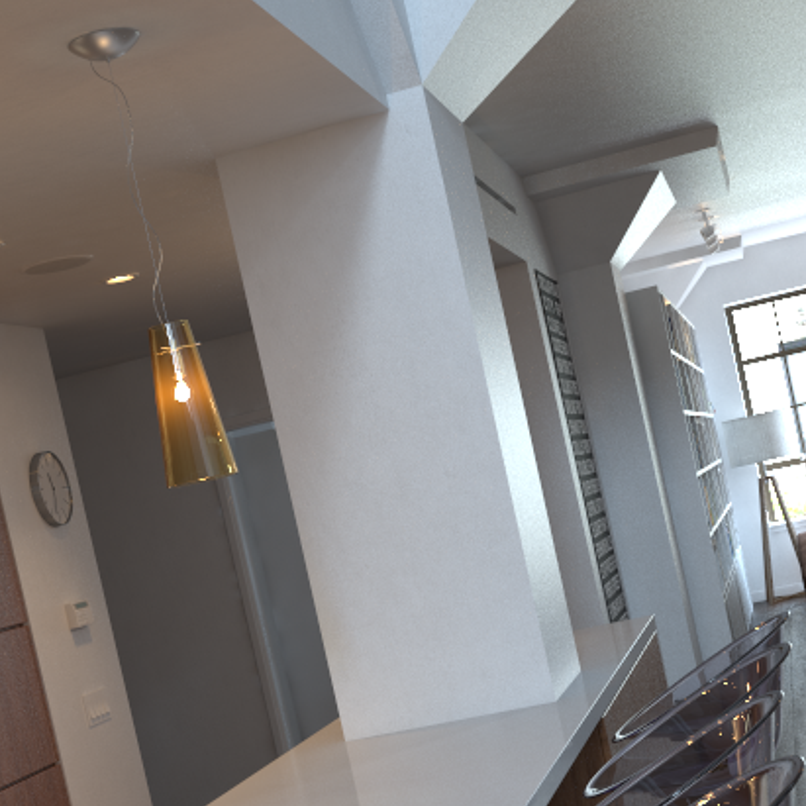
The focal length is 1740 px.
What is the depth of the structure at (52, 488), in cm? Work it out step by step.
Edges: (42, 451), (61, 526)
Real span: about 30.8 cm
Span in the image = sqrt((61 - 42)^2 + (526 - 451)^2) = 77 px
Depth = focal length * real span / span in the image = 1740 * 30.8 / 77 = 696.0 cm
